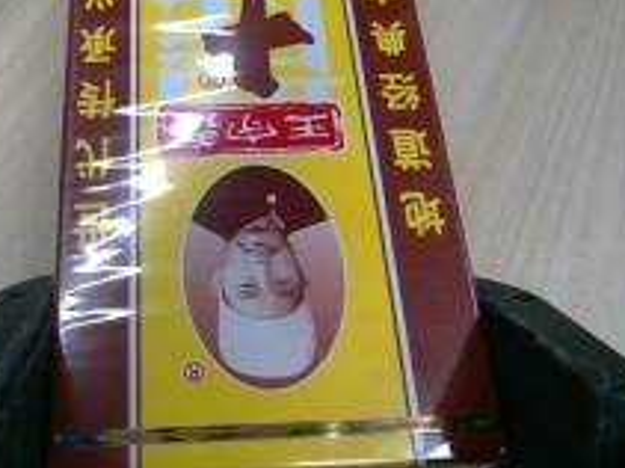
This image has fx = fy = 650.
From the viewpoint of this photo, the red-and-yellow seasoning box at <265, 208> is 8 centimetres away.
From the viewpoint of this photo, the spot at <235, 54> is 9 centimetres away.
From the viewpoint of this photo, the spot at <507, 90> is 14 centimetres away.
